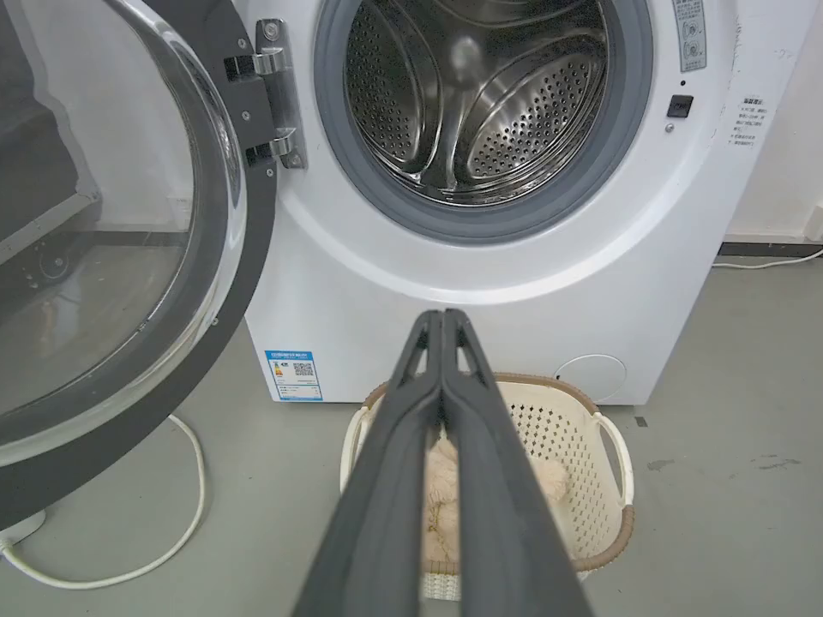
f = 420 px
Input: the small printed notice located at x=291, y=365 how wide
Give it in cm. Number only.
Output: 6.8
